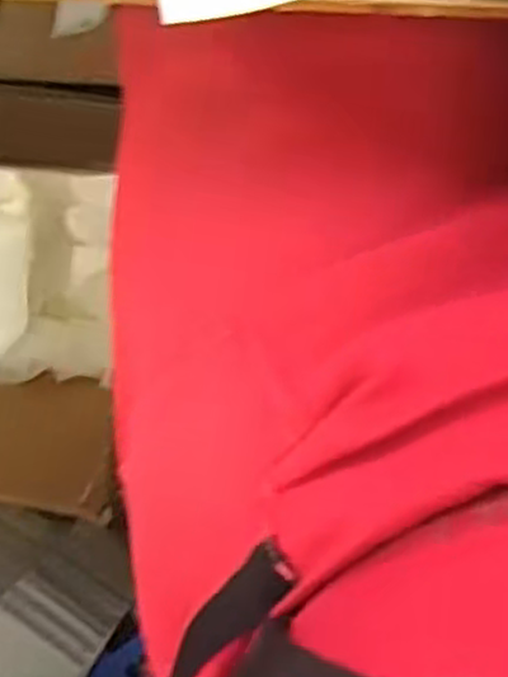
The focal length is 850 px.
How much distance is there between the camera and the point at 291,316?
0.373 metres

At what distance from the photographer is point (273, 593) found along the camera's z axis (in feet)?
1.105

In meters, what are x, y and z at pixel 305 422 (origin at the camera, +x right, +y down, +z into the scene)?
(0.021, 0.032, 0.352)

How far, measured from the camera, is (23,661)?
0.867 meters

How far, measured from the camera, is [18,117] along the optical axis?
1.001 metres

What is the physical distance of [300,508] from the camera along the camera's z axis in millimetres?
339

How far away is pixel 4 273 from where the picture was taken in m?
0.909

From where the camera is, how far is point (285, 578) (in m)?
0.331

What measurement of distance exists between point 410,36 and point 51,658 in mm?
702

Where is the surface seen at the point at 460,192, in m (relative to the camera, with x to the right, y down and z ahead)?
(0.099, -0.070, 0.397)

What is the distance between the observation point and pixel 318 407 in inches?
13.80

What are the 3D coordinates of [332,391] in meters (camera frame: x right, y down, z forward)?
(0.032, 0.021, 0.351)

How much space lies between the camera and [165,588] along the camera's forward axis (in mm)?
410
